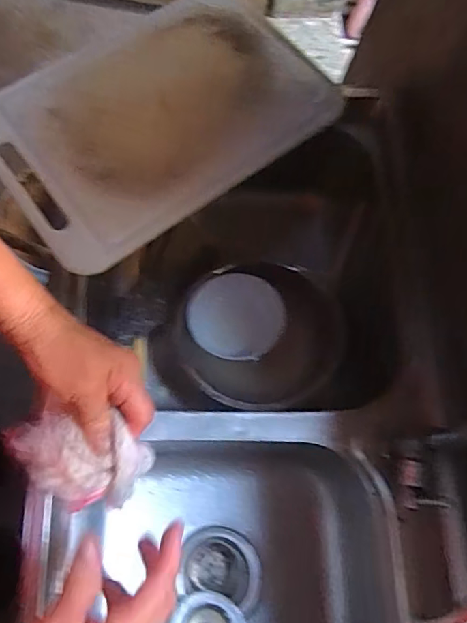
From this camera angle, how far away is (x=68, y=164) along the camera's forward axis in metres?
0.60

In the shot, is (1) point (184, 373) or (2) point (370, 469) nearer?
(2) point (370, 469)

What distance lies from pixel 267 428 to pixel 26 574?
0.28 metres

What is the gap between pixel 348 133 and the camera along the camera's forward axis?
0.74 meters

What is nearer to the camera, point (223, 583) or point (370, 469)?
point (370, 469)

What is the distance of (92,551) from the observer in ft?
1.16

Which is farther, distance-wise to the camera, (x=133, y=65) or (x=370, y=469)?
(x=133, y=65)

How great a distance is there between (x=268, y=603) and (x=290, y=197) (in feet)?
1.85

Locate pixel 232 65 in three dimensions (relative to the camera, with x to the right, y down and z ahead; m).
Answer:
(-0.008, -0.323, 0.679)

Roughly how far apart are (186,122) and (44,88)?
187mm

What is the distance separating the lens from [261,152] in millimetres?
644

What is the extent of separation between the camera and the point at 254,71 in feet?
2.23

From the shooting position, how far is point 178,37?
69.0cm

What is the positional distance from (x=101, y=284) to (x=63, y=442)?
0.39 metres

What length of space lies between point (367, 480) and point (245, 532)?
193 mm

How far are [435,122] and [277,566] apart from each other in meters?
0.58

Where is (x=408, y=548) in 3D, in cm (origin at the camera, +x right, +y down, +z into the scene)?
(16.6, 23.2, 54.9)

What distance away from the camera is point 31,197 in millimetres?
597

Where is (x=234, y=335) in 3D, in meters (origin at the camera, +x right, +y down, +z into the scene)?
(-0.007, 0.029, 0.704)

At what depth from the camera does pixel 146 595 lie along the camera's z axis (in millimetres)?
348

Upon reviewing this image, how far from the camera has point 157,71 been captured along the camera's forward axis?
670 millimetres
